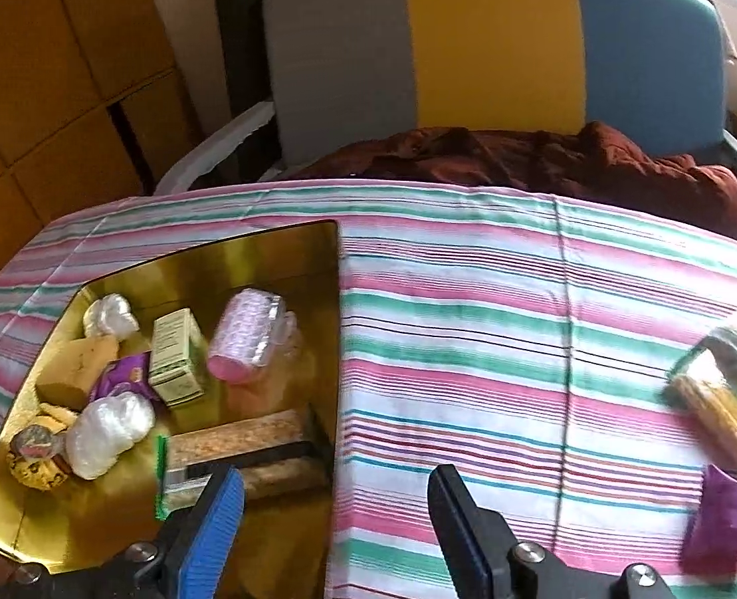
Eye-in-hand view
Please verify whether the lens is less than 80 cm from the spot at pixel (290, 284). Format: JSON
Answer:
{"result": true}
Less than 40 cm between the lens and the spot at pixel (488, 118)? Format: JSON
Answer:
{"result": false}
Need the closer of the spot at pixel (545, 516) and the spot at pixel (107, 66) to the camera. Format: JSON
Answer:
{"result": "spot at pixel (545, 516)"}
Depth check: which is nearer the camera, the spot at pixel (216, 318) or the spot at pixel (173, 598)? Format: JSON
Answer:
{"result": "spot at pixel (173, 598)"}
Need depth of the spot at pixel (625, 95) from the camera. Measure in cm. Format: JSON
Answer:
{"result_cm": 66.7}
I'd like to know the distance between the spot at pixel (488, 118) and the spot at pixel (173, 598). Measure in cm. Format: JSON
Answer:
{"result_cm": 98.5}
